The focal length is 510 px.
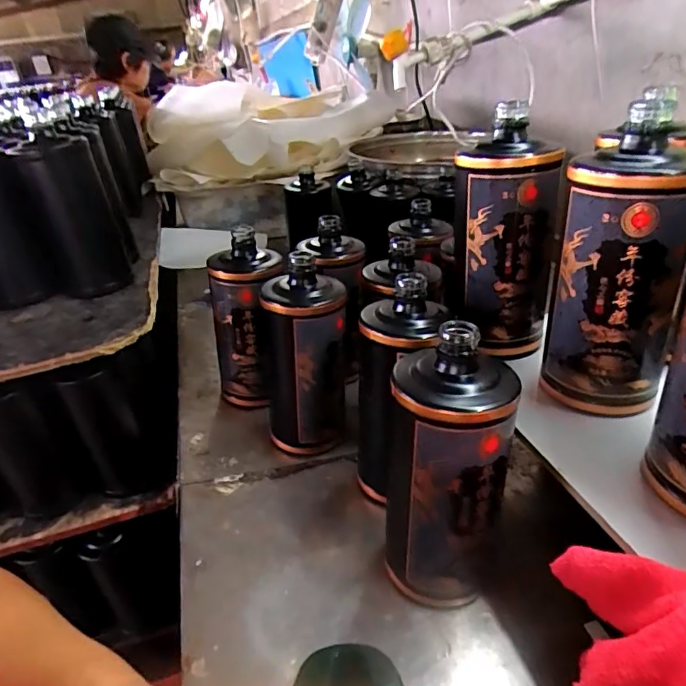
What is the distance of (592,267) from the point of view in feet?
1.049

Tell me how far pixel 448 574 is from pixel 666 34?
0.736m

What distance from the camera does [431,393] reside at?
30.3 centimetres

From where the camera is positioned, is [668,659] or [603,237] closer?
[668,659]

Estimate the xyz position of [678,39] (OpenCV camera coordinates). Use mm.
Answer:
(429, -389, 647)

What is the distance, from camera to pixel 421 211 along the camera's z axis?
609 millimetres

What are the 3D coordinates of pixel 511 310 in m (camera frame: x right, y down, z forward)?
(0.138, -0.027, 0.415)

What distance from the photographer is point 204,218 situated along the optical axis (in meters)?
1.096

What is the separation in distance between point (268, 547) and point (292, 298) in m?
0.209

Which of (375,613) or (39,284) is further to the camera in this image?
(39,284)

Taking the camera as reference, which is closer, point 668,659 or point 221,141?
point 668,659

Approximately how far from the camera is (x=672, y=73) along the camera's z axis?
26.35 inches

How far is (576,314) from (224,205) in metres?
0.887

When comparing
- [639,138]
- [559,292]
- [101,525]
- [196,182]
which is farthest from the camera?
[196,182]

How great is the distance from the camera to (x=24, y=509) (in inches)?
22.72

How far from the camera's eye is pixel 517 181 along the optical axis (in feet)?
1.216

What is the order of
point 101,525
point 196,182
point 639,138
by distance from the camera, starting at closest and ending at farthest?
1. point 639,138
2. point 101,525
3. point 196,182

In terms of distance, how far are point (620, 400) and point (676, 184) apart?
0.145m

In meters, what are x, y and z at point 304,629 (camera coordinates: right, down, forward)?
(-0.026, 0.195, 0.344)

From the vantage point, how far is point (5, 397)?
52.1 cm

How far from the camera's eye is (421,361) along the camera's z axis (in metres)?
0.331

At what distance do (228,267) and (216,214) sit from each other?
62.0 centimetres

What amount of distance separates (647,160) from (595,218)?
4.1 centimetres
